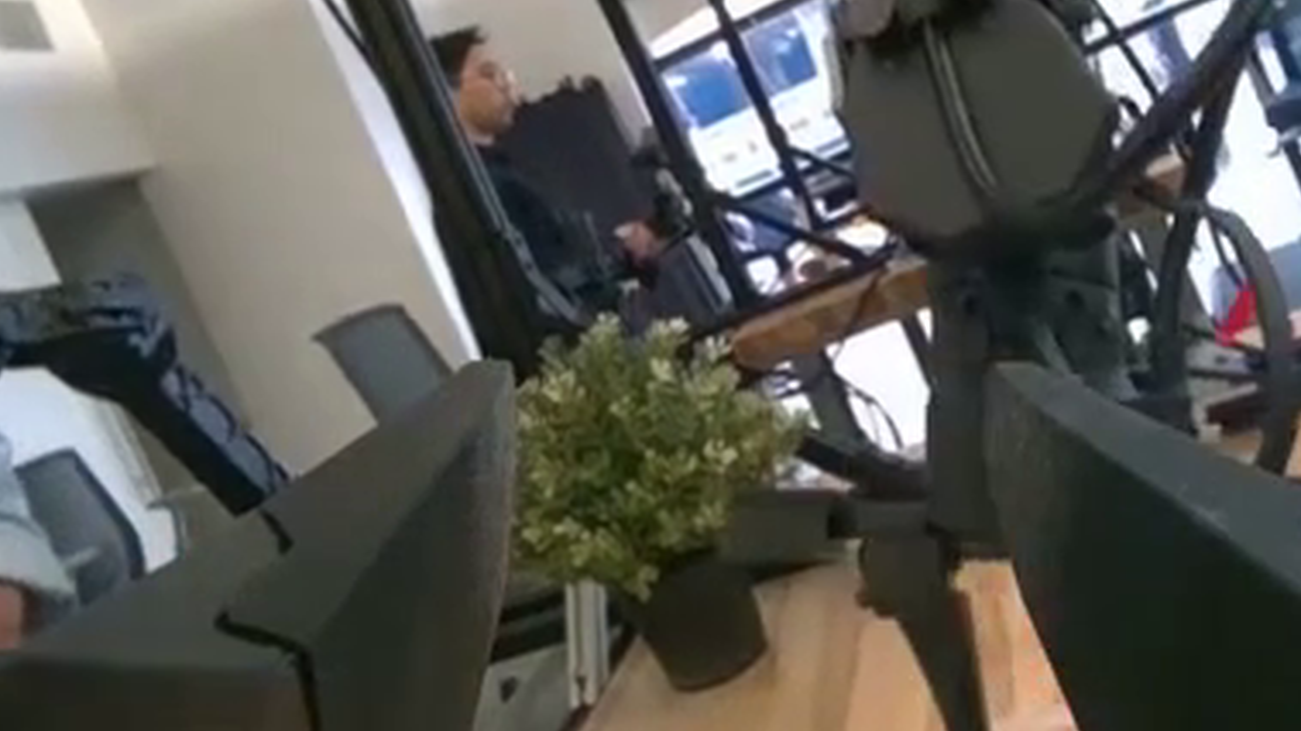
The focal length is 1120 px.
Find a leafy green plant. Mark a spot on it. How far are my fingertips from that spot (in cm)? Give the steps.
Where the fingertips would meet: at (780, 407), depth ≈ 10.9 cm
Leafy green plant: at (653, 441), depth ≈ 62.8 cm
Ahead = object depth - fingertip depth = 62.8 - 10.9 = 51.9 cm
Right of the fingertips ≈ -2.1 cm
Down from the fingertips ≈ 10.7 cm
Total distance = √(ahead² + right² + down²) = √(51.9² + (-2.1)² + 10.7²) = 53.0 cm
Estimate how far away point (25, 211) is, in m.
3.765
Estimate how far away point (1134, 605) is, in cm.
8.2
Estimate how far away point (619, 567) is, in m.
0.610
